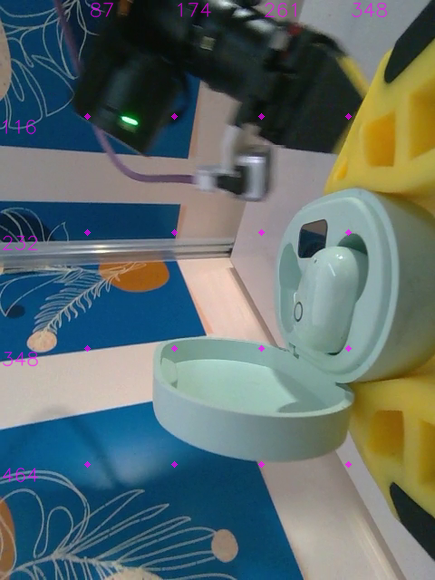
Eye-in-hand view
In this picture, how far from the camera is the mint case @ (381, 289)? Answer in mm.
Looks like 57 millimeters.
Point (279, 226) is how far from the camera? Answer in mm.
686 millimeters.
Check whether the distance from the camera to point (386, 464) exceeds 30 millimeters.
yes
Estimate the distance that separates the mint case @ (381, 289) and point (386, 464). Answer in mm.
roughly 32 millimeters
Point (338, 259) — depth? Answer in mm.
The camera is 65 millimeters from point (338, 259).
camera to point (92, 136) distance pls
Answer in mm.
About 680 millimeters from the camera.
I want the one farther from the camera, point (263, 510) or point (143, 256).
Point (143, 256) is farther.
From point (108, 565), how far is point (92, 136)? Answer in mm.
They're about 686 millimeters apart.
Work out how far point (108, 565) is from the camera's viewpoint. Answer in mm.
Roughly 431 millimeters from the viewpoint.
